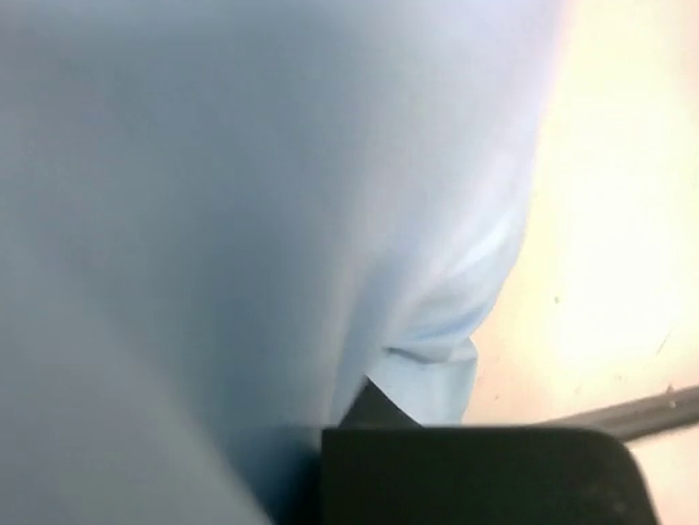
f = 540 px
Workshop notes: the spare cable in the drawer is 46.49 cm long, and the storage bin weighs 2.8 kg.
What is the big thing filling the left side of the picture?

It looks like a large piece of soft, draped fabric.

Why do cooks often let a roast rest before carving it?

Resting helps the meat hold on to its juices when it is cut.

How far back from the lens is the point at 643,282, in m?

Approx. 0.423 metres

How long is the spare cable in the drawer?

46.49 cm

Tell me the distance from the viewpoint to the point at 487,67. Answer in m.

Approx. 0.328 metres

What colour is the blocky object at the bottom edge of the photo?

It is black.

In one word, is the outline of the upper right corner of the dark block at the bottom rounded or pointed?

Rounded

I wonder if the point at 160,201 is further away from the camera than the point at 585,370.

No

